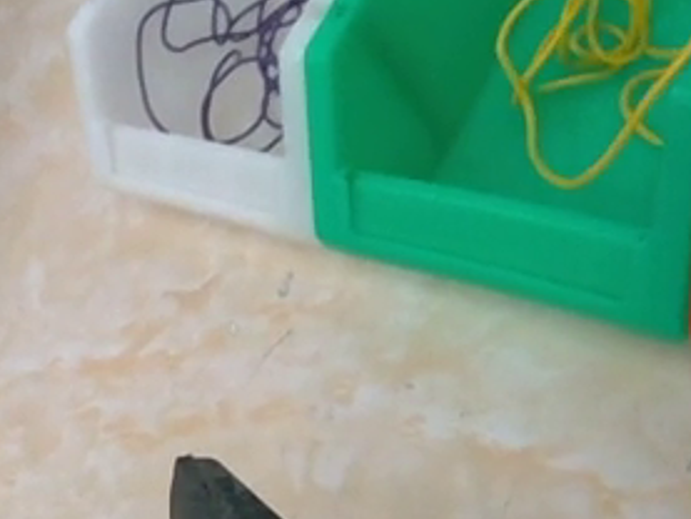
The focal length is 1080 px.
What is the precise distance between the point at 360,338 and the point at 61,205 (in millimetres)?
182

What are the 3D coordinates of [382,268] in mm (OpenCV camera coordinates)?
(11, 3, 393)

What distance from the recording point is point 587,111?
15.09 inches

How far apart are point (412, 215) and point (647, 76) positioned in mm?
91

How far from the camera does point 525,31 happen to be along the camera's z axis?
408mm

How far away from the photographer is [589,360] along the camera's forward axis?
1.126 ft

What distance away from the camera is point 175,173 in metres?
0.410

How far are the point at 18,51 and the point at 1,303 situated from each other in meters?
0.166

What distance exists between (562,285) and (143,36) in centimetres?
20.1

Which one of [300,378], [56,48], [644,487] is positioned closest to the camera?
[644,487]

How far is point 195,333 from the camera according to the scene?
0.417 metres

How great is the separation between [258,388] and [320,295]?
4.0 centimetres

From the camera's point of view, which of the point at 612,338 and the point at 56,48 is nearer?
the point at 612,338

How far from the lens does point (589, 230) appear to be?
31.0 centimetres

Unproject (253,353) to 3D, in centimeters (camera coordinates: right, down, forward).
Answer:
(-3.5, 3.4, 40.0)

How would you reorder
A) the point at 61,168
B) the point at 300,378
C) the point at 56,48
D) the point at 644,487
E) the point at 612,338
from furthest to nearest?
1. the point at 56,48
2. the point at 61,168
3. the point at 300,378
4. the point at 612,338
5. the point at 644,487

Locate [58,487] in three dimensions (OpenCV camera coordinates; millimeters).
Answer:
(-112, 90, 410)

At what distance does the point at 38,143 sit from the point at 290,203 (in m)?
0.205

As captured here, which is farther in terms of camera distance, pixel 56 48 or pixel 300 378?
pixel 56 48

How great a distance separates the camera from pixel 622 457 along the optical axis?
0.324 m

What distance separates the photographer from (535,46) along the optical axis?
40.3 centimetres

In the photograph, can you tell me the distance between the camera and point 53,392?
17.15 inches
